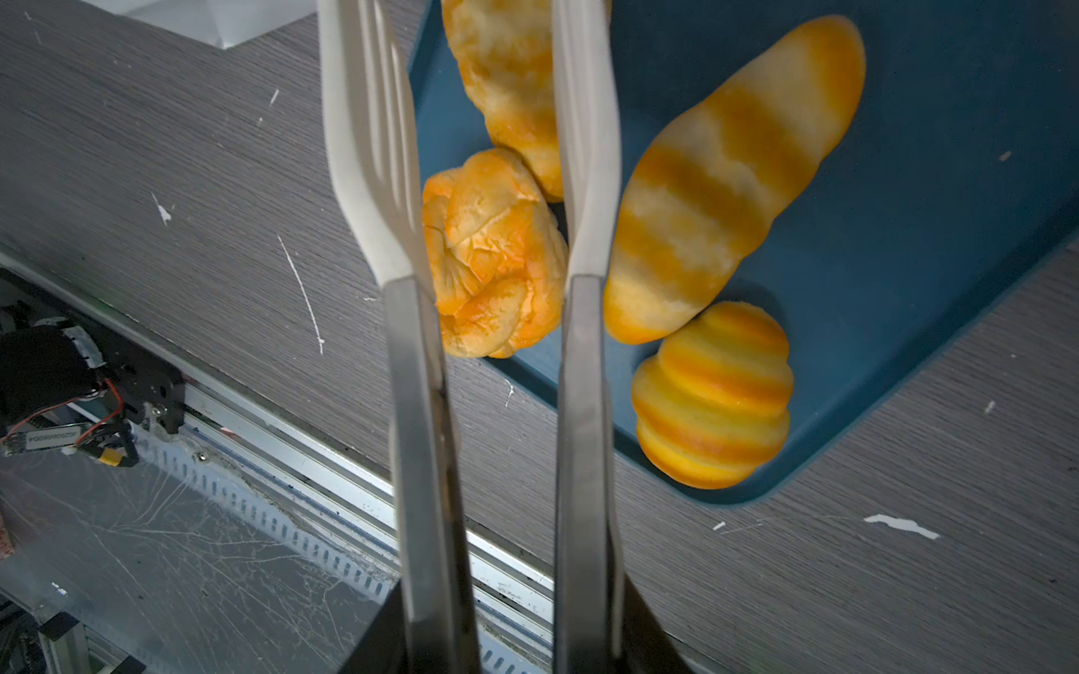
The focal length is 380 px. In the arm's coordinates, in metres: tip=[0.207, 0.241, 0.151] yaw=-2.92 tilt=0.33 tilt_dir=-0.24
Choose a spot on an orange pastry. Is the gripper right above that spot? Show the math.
Orange pastry: at (713, 389)
Spot straight below the gripper: (581, 354)
Gap right in the image ≈ 0.062 m
Gap up in the image ≈ 0.008 m (measured parallel to the ground, though from here the point appears below the landing spot)
Image right, in the arm's axes = (cos(yaw), sin(yaw)) = (cos(-2.92), sin(-2.92)) = (-0.976, -0.220)
Image up, in the arm's axes = (-sin(yaw), cos(yaw)) = (0.220, -0.976)
Move = gap right × image right + gap up × image up = 0.062 × (-0.976, -0.220) + 0.008 × (0.220, -0.976) = (-0.059, -0.021) m
Target = tip + move = (0.207, 0.241) + (-0.059, -0.021) = (0.148, 0.220) m
Distance to move = √((-0.059)² + (-0.021)²) = 0.063 m
Lined up (within 0.02 m)? 0.063 ≥ 0.02, so no
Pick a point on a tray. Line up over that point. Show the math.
Tray: at (938, 204)
Spot straight below the gripper: (581, 354)
Gap right in the image ≈ 0.143 m
Gap up in the image ≈ 0.079 m
Image right, in the arm's axes = (cos(yaw), sin(yaw)) = (cos(-2.92), sin(-2.92)) = (-0.976, -0.220)
Image up, in the arm's axes = (-sin(yaw), cos(yaw)) = (0.220, -0.976)
Move = gap right × image right + gap up × image up = 0.143 × (-0.976, -0.220) + 0.079 × (0.220, -0.976) = (-0.122, -0.109) m
Target = tip + move = (0.207, 0.241) + (-0.122, -0.109) = (0.085, 0.132) m
Distance to move = √((-0.122)² + (-0.109)²) = 0.164 m
Lined up before the move (within 0.02 m)? 0.164 ≥ 0.02, so no
